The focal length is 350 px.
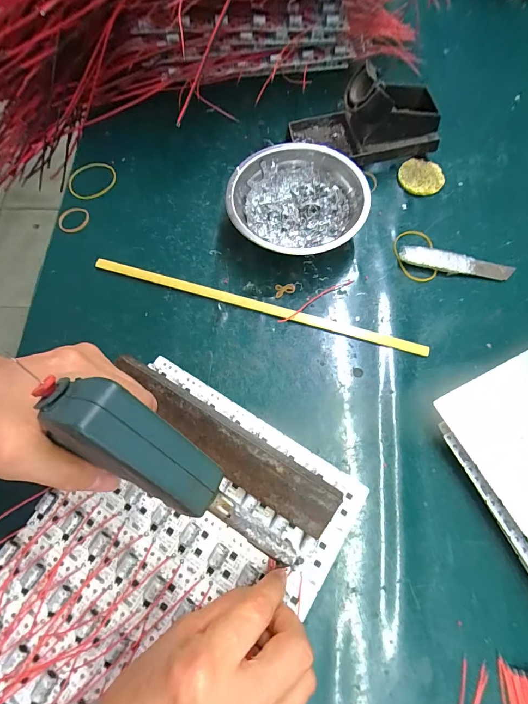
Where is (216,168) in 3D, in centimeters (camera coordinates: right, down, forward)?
(-5.2, -20.1, 39.0)

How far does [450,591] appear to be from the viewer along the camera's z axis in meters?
0.243

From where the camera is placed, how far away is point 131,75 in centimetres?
40.4

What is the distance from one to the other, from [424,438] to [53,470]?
0.848ft

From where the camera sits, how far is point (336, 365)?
30.4 centimetres

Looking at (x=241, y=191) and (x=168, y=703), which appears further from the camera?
(x=241, y=191)

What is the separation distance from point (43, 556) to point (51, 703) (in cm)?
8.6

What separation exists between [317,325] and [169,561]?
22.1 cm

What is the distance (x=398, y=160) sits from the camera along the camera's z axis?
0.380 metres

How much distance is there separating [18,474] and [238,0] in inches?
17.51

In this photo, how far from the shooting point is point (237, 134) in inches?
15.95

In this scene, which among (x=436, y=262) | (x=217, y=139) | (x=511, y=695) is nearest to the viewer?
(x=511, y=695)

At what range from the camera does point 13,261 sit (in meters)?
1.262

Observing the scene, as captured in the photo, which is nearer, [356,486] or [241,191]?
[356,486]

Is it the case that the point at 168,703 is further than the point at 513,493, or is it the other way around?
the point at 513,493

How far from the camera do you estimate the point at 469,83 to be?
1.446 feet

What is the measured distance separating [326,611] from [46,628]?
0.620 ft

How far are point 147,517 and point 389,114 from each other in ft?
1.370

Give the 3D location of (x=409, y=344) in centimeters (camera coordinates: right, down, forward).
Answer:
(12.7, -0.6, 30.8)

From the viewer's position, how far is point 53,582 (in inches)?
9.70

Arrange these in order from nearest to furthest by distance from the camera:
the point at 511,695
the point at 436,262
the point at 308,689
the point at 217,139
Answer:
the point at 308,689 → the point at 511,695 → the point at 436,262 → the point at 217,139

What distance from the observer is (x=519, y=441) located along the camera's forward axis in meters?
0.254

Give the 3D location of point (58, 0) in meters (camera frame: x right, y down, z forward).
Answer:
(-0.199, -0.340, 0.346)
